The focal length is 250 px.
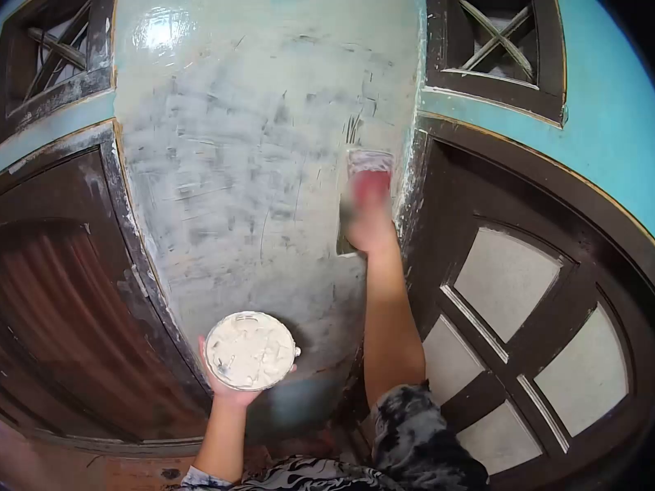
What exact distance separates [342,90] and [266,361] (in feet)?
1.621

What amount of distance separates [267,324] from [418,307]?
1.627 ft

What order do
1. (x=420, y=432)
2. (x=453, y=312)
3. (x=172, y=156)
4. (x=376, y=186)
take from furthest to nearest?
(x=453, y=312) > (x=376, y=186) > (x=172, y=156) > (x=420, y=432)

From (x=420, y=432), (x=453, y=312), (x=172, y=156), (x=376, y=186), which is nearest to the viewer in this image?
(x=420, y=432)

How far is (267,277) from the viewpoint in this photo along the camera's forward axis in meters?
0.564

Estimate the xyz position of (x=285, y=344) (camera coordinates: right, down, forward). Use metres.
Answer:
(-0.070, 0.172, 0.407)

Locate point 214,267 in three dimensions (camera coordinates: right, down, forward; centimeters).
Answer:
(-23.5, 4.5, 48.7)

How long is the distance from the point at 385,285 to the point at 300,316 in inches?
13.72

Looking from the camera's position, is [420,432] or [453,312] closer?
[420,432]

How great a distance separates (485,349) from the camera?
0.500m

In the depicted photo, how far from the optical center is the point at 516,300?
42.1cm

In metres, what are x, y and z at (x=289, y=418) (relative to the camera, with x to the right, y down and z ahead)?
(-0.196, 1.025, 1.227)

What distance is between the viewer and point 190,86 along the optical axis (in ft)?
0.943

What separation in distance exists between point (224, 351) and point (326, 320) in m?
0.410

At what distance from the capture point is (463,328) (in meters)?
0.580

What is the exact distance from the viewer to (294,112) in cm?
38.8

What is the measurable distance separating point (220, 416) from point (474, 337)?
1.960 ft

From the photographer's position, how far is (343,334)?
2.765ft

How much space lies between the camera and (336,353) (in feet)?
2.925

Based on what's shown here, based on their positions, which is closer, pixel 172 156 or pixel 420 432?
pixel 420 432

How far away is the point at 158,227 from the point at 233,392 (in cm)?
32.3

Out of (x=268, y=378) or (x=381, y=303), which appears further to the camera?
(x=381, y=303)

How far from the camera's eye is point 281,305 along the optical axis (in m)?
0.634
